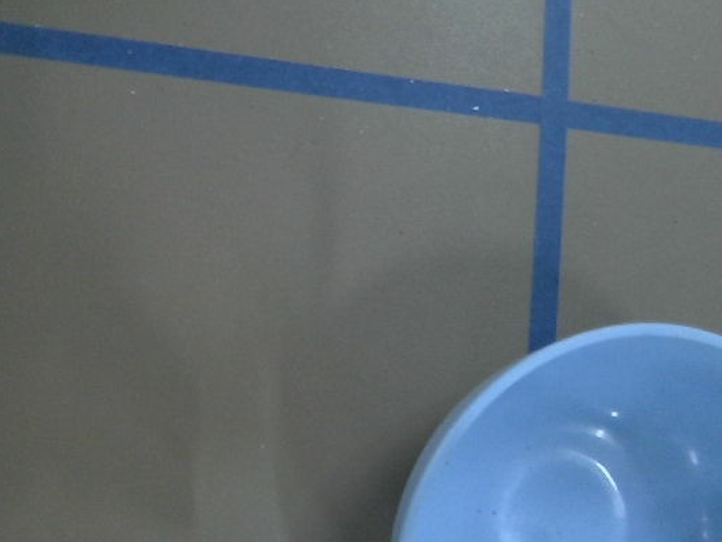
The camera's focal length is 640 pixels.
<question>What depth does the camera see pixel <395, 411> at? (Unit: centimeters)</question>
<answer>20.3 cm</answer>
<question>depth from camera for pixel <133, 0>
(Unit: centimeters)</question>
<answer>20.0 cm</answer>
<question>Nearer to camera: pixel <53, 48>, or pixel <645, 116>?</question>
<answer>pixel <53, 48></answer>
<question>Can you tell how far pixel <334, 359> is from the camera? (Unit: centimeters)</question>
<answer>20.1 cm</answer>
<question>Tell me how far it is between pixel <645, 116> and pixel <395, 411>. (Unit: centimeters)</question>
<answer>13.6 cm</answer>
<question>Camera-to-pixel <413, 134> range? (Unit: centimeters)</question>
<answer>21.3 cm</answer>
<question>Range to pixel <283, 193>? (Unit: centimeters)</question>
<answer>20.3 cm</answer>
